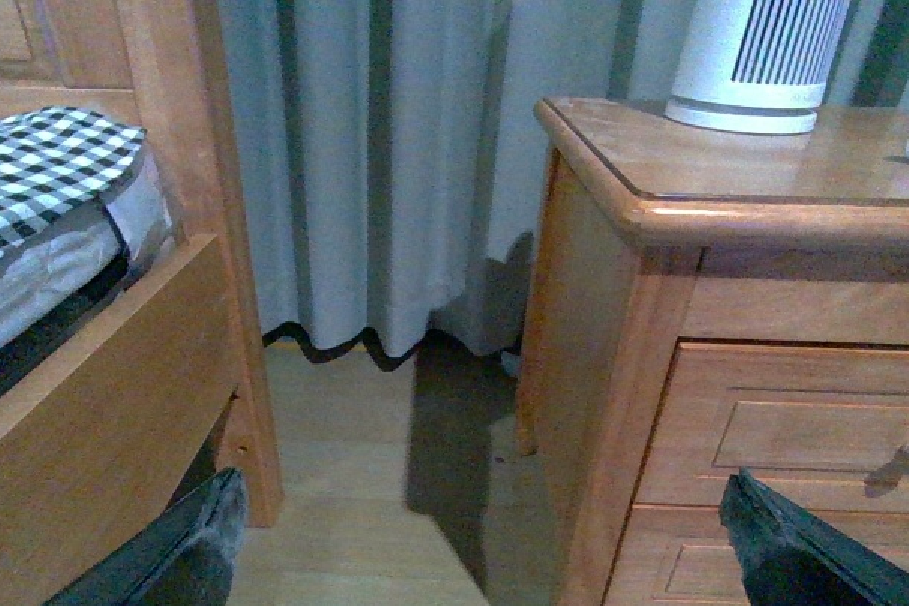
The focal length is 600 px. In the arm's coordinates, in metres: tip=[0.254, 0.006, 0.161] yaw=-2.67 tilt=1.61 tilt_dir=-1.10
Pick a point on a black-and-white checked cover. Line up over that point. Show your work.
Black-and-white checked cover: pixel (24, 167)
Where the gripper would land: below the image
Offset right in the image ≈ -0.263 m
Offset up in the image ≈ 0.312 m
Image right, in the arm's axes = (cos(yaw), sin(yaw)) = (cos(-2.67), sin(-2.67)) = (-0.891, -0.454)
Image up, in the arm's axes = (-sin(yaw), cos(yaw)) = (0.454, -0.891)
Move = offset right × image right + offset up × image up = -0.263 × (-0.891, -0.454) + 0.312 × (0.454, -0.891) = (0.376, -0.159) m
New position = tip + move = (0.254, 0.006) + (0.376, -0.159) = (0.630, -0.153) m
Distance to move = √(0.376² + (-0.159)²) = 0.408 m
Lined up before the move (within 0.02 m)? 0.408 ≥ 0.02, so no
